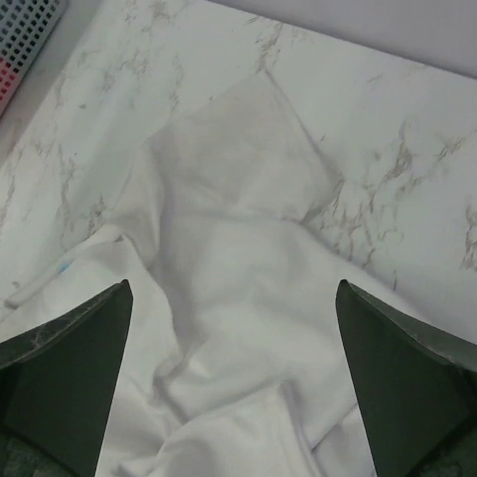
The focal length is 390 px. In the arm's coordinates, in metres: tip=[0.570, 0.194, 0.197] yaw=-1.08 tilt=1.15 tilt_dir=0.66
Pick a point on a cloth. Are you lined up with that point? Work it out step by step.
Cloth: at (234, 345)
Going straight down, the gripper lands at: (315, 318)
Error right in the image ≈ -0.072 m
Error up in the image ≈ -0.020 m
Image right, in the arm's axes = (cos(yaw), sin(yaw)) = (cos(-1.08), sin(-1.08)) = (0.471, -0.882)
Image up, in the arm's axes = (-sin(yaw), cos(yaw)) = (0.882, 0.471)
Move = error right × image right + error up × image up = -0.072 × (0.471, -0.882) + (-0.020) × (0.882, 0.471) = (-0.052, 0.054) m
New position = tip + move = (0.570, 0.194) + (-0.052, 0.054) = (0.518, 0.248) m
Length of the move = √((-0.052)² + 0.054²) = 0.075 m
Lined up (within 0.02 m)? 0.075 ≥ 0.02, so no
